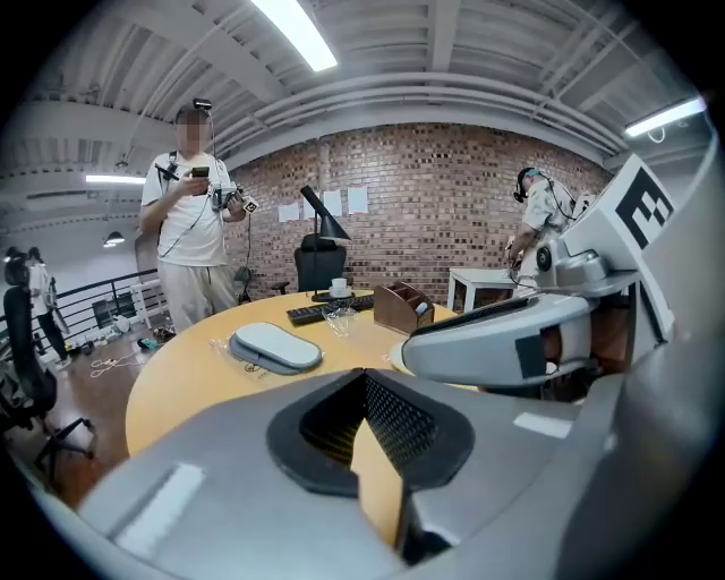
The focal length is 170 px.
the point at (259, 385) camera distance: 10 in
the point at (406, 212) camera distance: 65 in
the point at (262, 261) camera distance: 85 in
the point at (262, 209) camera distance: 78 in
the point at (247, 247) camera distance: 85 in
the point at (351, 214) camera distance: 69 in
